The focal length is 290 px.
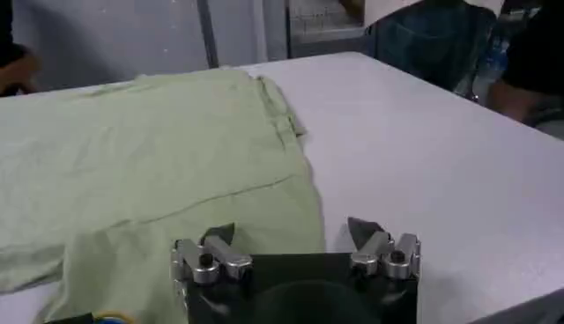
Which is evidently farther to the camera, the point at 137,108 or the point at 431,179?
the point at 137,108

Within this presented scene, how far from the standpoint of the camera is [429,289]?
184mm

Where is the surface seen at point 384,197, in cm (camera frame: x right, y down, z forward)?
(8.7, 2.6, 25.5)

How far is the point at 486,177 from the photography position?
0.897 feet

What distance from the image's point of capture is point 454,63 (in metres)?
0.723

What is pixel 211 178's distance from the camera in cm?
28.8

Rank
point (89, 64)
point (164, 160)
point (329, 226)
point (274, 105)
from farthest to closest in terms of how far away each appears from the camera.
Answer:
1. point (89, 64)
2. point (274, 105)
3. point (164, 160)
4. point (329, 226)

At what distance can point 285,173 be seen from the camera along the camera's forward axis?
289 millimetres

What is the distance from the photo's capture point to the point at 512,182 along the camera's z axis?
0.873ft

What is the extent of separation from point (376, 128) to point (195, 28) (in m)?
1.651

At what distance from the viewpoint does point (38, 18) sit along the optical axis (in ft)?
4.850

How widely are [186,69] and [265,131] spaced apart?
1641mm

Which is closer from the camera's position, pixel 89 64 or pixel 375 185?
pixel 375 185

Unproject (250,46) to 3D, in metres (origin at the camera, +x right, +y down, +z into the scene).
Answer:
(-0.216, -0.754, 1.806)

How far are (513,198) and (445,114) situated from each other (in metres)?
0.163

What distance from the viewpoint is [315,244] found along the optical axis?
0.729 ft

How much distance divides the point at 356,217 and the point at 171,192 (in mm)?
169

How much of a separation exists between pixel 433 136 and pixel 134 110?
0.402 metres

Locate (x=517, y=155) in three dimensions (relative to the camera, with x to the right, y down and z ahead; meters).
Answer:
(0.242, -0.013, 0.301)

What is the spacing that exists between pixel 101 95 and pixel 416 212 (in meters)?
0.498

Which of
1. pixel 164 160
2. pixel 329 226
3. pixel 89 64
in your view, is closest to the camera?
pixel 329 226

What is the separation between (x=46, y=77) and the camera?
1620 mm

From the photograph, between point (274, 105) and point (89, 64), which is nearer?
point (274, 105)
